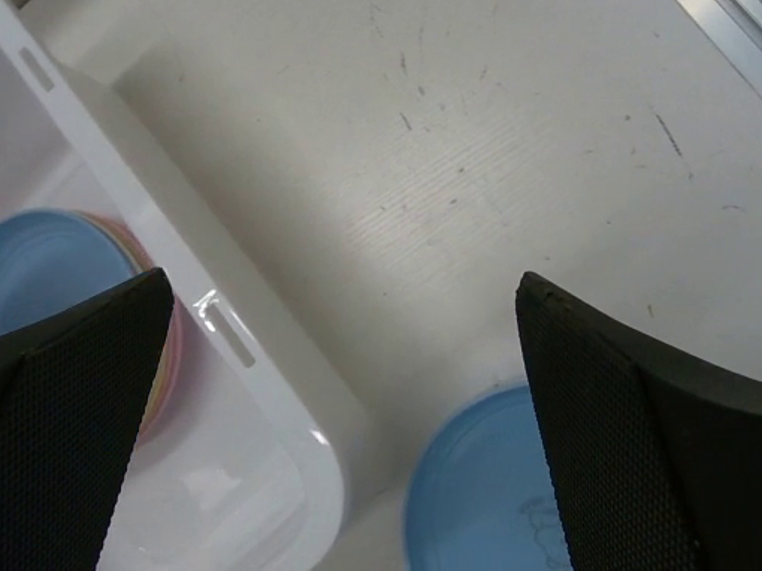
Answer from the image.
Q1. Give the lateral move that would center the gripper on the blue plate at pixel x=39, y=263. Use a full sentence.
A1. The arm's lateral step to align the jaws with the blue plate at pixel x=39, y=263 is 250 mm left.

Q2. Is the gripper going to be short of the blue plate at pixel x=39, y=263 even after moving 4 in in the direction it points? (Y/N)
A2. Y

